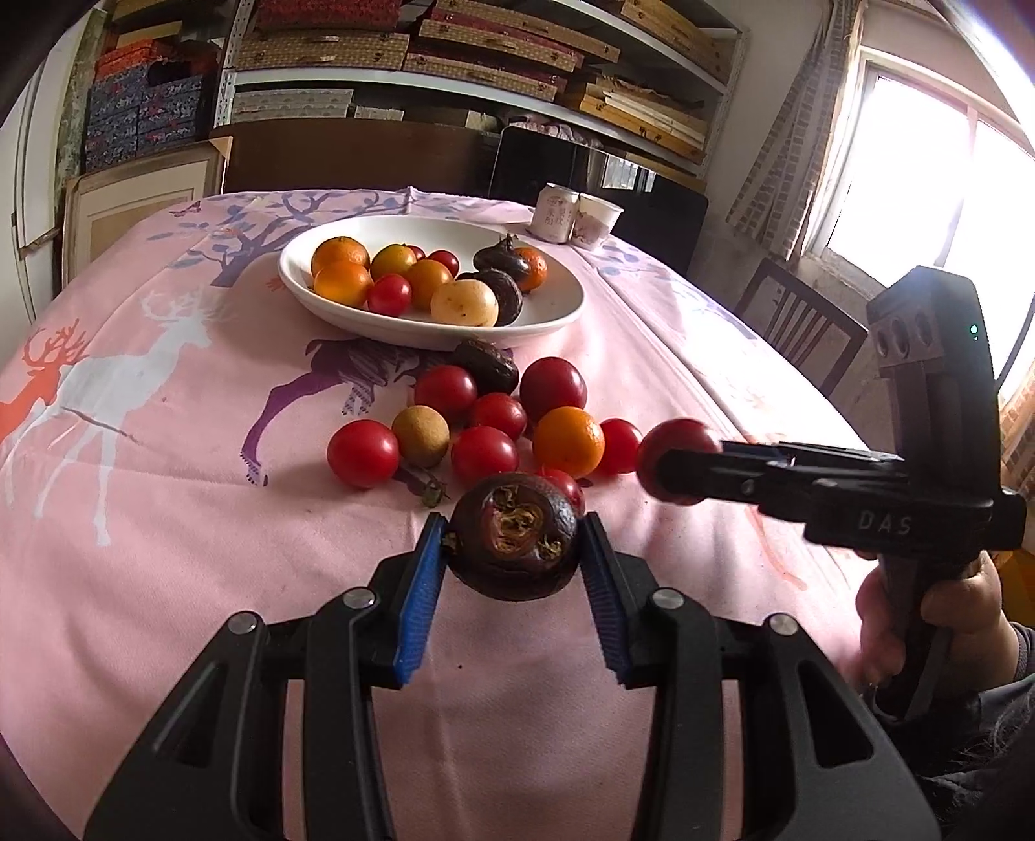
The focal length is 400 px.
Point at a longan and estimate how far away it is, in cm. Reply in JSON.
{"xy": [421, 434], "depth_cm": 17.3}
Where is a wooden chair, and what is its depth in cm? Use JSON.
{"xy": [803, 324], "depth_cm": 79.6}
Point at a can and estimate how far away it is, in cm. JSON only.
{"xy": [554, 214], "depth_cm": 54.7}
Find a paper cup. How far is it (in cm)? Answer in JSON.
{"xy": [599, 220], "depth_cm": 55.7}
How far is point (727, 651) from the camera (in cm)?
6.4
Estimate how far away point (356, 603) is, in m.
0.07
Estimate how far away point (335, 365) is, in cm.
22.2
